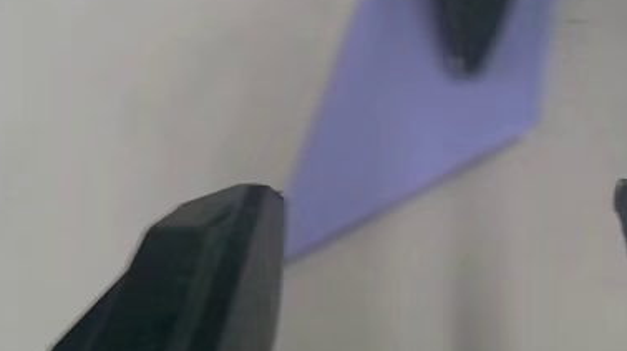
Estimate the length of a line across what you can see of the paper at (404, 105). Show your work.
Actual span ~ 6.7 cm
Opposite edges: (331, 77), (506, 144)
Span in pixels = sqrt((506 - 331)**2 + (144 - 77)**2) = 187 px
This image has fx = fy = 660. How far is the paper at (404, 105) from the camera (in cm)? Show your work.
Distance = focal length * actual span / span in pixels = 660 * 6.7 / 187 = 23.6 cm
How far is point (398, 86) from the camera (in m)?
0.23
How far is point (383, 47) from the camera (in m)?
0.24
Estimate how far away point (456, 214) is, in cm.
20.6
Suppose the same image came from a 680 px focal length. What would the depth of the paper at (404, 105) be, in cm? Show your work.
Distance = focal length * actual span / span in pixels = 680 * 6.7 / 187 = 24.4 cm
